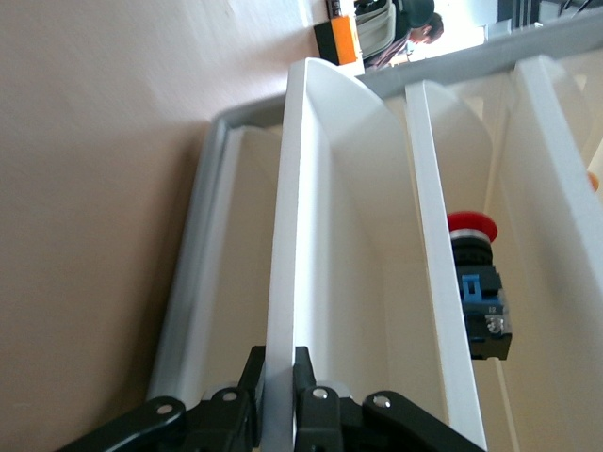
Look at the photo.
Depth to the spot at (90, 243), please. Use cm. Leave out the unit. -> 16.9
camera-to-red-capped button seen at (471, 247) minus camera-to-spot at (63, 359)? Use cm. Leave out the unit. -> 5.2
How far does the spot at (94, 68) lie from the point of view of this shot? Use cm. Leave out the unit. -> 18.1
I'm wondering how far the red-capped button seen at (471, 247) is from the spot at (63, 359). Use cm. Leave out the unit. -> 20.5
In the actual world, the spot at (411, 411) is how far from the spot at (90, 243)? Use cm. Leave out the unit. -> 15.3
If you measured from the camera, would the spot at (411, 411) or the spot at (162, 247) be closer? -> spot at (411, 411)
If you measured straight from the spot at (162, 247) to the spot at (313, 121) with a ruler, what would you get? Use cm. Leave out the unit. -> 12.3
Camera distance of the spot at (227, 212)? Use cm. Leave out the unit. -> 24.4
